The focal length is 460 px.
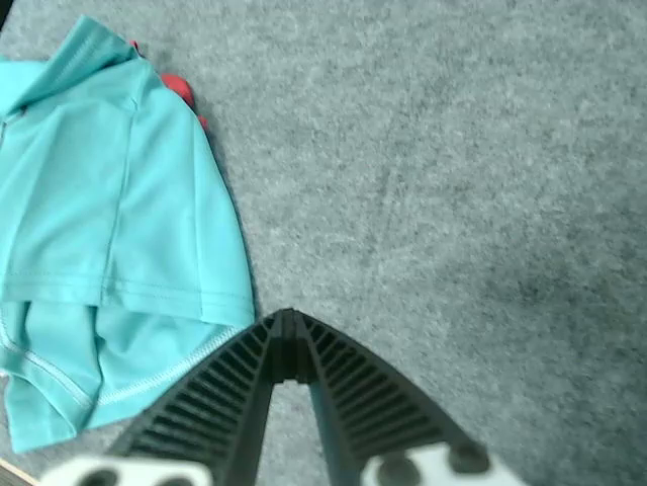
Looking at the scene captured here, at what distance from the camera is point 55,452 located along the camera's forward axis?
0.290 metres

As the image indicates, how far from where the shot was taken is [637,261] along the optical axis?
0.221 meters

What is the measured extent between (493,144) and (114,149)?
22.8cm

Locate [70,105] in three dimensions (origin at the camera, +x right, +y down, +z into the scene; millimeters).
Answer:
(-155, -85, 282)

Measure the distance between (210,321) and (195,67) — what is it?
18.2 centimetres

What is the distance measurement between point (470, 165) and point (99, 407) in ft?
0.873

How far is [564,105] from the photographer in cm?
24.7

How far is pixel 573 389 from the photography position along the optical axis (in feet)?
0.712

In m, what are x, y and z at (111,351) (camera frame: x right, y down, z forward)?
(-0.132, 0.068, 0.287)

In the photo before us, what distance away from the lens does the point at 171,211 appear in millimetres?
288

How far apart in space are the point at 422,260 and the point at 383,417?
0.556ft

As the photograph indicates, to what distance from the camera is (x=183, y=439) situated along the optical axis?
0.083 metres

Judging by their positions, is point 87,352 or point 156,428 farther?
point 87,352

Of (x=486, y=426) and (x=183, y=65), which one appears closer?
(x=486, y=426)

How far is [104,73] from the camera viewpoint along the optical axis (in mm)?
298

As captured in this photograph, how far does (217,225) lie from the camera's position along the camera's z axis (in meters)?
0.284

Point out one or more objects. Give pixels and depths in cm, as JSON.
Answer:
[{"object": "turquoise shirt", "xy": [100, 233], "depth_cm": 28.0}]
